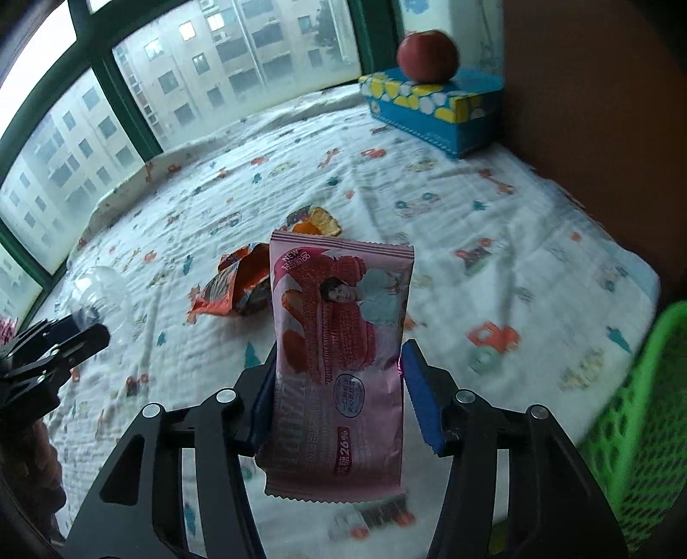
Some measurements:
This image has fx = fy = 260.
Q1. For the log: distance between the apple near (427,56) and the printed bedsheet near (472,214)? Roughly is fine.
A1. 217mm.

Q2. What's the depth to the spot at (493,313)? Roughly is fine.
A2. 173mm.

Q3. Along the viewing direction, how far away is the pink snack wrapper near (339,343)? Roughly is fine.
A3. 112mm.

Q4. Roughly how far is the pink snack wrapper near (339,343) from the blue tissue box near (434,111) in the actual scene? Roughly is fine.
A4. 296mm.

Q5. What's the camera's distance to the orange peel near (320,222)? Roughly is fine.
A5. 249mm.

Q6. Relative to the camera, is the spot at (546,314) farther off than the blue tissue box near (434,111)? Return a boolean.
A6. False

Q7. Compute the norm of the vector from the orange wrapper near (234,283) to the spot at (477,287). Roughly is fine.
A7. 197mm.

